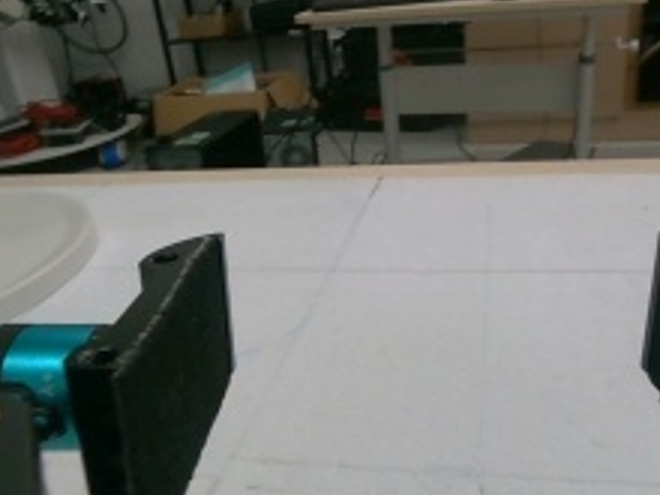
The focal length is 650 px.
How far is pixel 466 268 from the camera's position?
0.296 metres

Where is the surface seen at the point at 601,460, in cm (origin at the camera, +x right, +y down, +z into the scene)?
(7.7, 6.1, 18.0)

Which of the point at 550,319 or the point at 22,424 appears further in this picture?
the point at 550,319

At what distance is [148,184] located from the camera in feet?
1.512

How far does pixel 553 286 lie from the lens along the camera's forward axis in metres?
0.271

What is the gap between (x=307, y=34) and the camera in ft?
9.614

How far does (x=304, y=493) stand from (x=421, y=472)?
34 mm

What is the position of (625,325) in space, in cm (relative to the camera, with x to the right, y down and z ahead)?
(11.2, 3.0, 23.9)

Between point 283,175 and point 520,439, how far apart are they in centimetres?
29.0

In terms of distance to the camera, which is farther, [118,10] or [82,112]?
[118,10]

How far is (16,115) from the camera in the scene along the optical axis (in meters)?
3.001

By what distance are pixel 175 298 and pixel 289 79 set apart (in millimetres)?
2893

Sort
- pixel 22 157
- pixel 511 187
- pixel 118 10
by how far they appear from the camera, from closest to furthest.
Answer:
pixel 511 187 < pixel 22 157 < pixel 118 10

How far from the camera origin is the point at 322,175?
43.8 centimetres

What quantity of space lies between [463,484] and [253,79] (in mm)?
2845

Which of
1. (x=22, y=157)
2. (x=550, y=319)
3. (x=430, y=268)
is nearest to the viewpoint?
(x=550, y=319)

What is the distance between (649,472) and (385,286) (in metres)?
0.139

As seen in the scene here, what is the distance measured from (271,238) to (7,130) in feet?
9.441

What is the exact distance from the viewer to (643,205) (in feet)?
1.097

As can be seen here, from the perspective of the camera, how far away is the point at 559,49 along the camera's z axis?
2322mm

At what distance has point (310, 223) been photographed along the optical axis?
1.197 ft

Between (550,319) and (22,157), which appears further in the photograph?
(22,157)

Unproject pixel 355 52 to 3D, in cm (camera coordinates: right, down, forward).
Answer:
(11.6, -85.3, 285.7)
